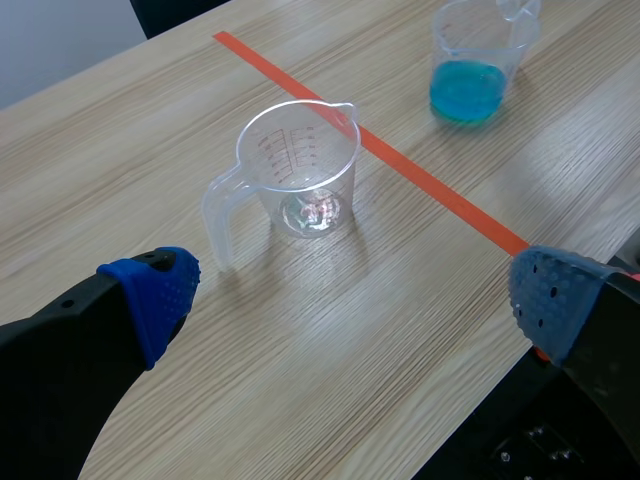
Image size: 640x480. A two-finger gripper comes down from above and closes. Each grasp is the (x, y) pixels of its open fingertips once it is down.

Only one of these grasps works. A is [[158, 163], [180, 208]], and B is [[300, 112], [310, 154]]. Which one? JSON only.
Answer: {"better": "B", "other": "misses"}

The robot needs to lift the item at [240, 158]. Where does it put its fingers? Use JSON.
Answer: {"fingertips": [[319, 179], [374, 199]]}

